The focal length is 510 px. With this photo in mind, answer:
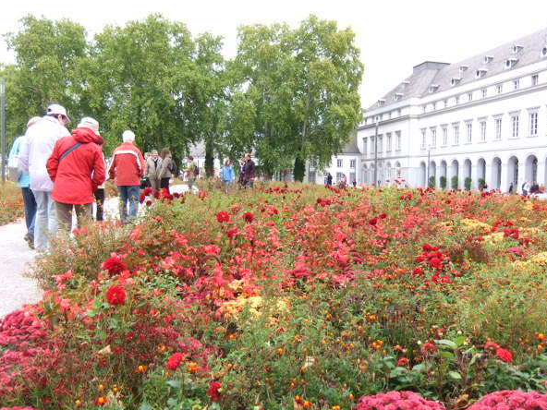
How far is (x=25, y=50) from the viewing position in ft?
137

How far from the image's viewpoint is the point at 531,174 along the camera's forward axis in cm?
5202

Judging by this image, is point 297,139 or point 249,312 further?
point 297,139

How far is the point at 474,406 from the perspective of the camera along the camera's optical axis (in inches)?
94.0

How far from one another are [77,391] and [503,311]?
254cm

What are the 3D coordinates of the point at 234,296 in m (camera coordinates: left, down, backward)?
(0.32, 0.76, -4.20)

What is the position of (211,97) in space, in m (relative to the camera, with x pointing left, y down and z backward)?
(5.23, -9.03, -42.89)

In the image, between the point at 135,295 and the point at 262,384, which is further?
the point at 135,295

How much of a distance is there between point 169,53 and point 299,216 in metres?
37.1

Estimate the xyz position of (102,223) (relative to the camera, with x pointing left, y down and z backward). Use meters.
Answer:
(1.77, 0.19, -5.28)

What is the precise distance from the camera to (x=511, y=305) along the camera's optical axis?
3286 millimetres

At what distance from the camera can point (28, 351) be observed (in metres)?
2.79

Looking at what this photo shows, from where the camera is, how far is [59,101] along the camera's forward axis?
41.3 meters

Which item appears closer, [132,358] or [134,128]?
[132,358]

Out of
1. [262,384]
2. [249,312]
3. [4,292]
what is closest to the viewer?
[262,384]

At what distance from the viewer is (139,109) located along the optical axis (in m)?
40.5

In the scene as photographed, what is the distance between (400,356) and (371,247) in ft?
7.83

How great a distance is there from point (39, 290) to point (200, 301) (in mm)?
2546

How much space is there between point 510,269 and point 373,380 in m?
2.01

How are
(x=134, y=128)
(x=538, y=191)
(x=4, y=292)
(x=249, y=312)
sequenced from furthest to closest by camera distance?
(x=134, y=128), (x=538, y=191), (x=4, y=292), (x=249, y=312)

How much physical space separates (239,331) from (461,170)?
64.7 meters

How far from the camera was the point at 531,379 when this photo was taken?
8.93ft

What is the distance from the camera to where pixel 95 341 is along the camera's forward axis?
2.80 meters
